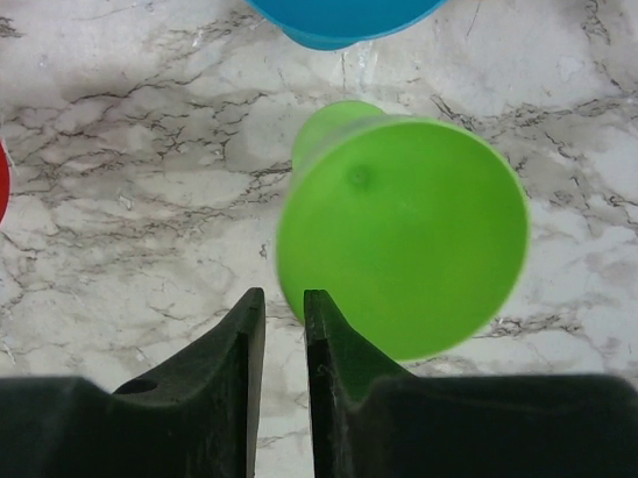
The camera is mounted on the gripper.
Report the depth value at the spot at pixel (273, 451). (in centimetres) ~38.4 centimetres
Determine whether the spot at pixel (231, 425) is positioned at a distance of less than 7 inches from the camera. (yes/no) Yes
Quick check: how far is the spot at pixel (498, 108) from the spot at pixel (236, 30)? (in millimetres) ~171 millimetres
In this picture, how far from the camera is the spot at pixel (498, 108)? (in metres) ~0.296 metres
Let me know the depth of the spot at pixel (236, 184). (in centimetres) ~30.6 centimetres
